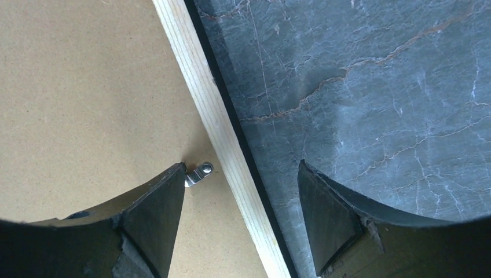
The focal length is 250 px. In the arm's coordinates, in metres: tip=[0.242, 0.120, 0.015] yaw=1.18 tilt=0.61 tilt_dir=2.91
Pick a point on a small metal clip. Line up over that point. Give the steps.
Small metal clip: pixel (203, 170)
Going straight down, the gripper lands at: (241, 168)
Gap right in the image ≈ -0.024 m
Gap up in the image ≈ -0.004 m
Image right, in the arm's axes = (cos(yaw), sin(yaw)) = (cos(1.18), sin(1.18)) = (0.381, 0.925)
Image up, in the arm's axes = (-sin(yaw), cos(yaw)) = (-0.925, 0.381)
Move = gap right · image right + gap up · image up = -0.024 · (0.381, 0.925) + (-0.004) · (-0.925, 0.381) = (-0.005, -0.024) m
Goal = tip + move = (0.242, 0.120) + (-0.005, -0.024) = (0.237, 0.096) m
Distance to move = √((-0.005)² + (-0.024)²) = 0.025 m
Lined up already (within 0.02 m)? 0.025 ≥ 0.02, so no
